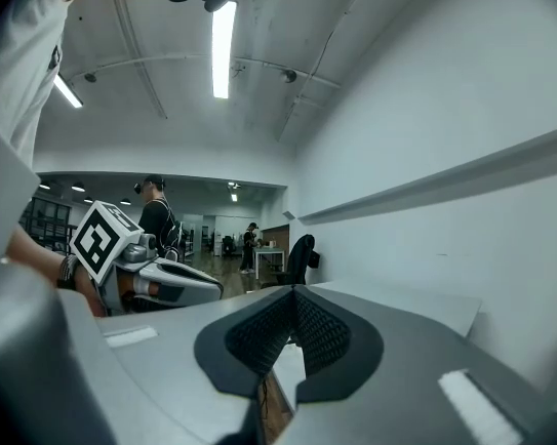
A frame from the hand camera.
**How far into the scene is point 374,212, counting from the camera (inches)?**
Approximately 51.6 inches.

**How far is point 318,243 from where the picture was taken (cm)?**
Estimated at 244.1 centimeters.

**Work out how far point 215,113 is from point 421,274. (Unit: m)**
Estimated: 3.779 meters.

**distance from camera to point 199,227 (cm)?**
The camera is 551.4 centimeters from point 199,227.

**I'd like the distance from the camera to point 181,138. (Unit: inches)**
Approximately 103.7 inches.

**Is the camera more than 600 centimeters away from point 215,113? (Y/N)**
N

